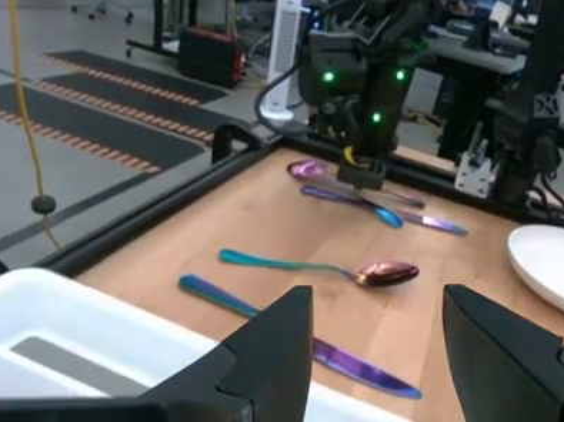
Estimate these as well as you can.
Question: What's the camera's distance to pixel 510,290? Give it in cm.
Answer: Somewhere near 48.5 centimetres.

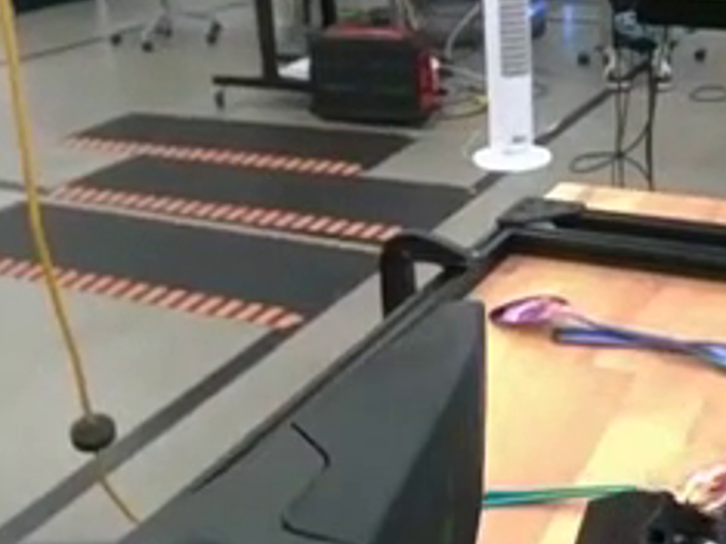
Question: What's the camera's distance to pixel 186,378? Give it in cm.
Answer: Somewhere near 246.9 centimetres.

